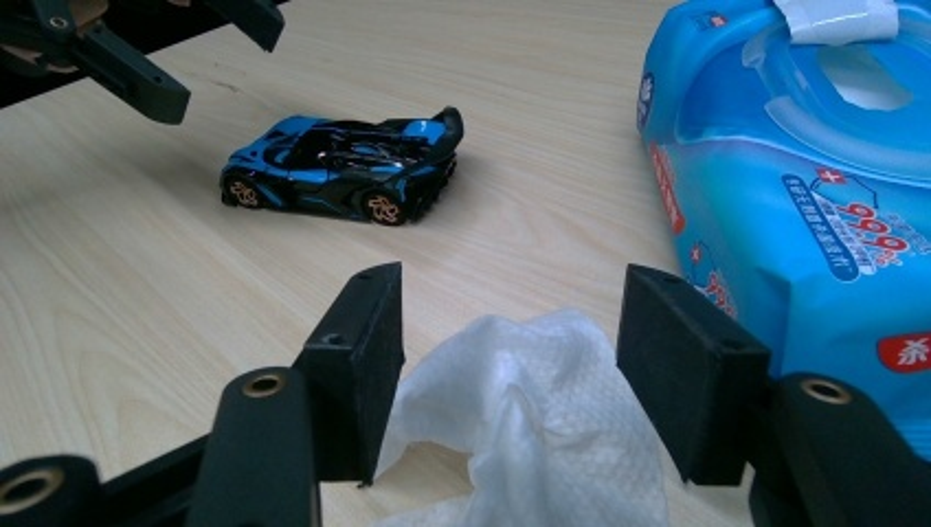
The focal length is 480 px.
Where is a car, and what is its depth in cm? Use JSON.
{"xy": [356, 170], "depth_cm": 23.8}
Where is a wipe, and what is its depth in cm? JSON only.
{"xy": [813, 27], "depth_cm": 18.2}
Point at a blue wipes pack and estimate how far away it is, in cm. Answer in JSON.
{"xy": [784, 124], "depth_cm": 15.3}
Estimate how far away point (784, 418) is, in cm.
6.1
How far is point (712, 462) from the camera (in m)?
0.072
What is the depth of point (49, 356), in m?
0.209
